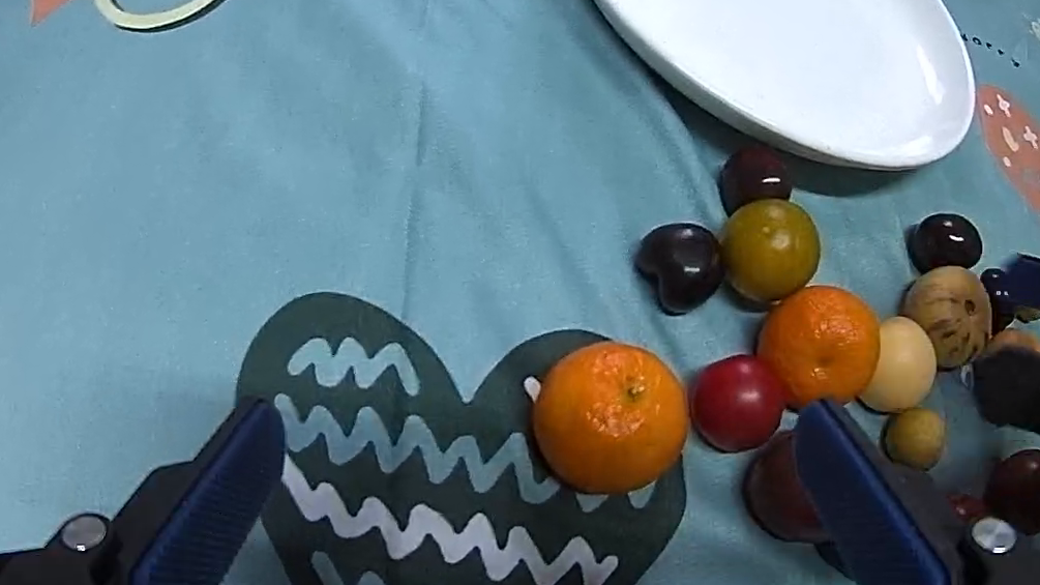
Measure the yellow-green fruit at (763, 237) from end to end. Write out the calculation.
Real span ≈ 3.6 cm
Opposite edges: (746, 203), (791, 293)
Apparent span = √((791 - 746)² + (293 - 203)²) = 101 px
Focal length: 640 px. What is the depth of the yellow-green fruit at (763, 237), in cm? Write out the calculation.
Distance from the camera = focal length × real span / apparent span = 640 × 3.6 / 101 = 22.8 cm
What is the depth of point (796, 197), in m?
0.267
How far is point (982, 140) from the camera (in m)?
0.330
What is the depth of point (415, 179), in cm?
22.3
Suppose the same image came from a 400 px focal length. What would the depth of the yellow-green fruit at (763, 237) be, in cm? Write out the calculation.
Distance from the camera = focal length × real span / apparent span = 400 × 3.6 / 101 = 14.3 cm
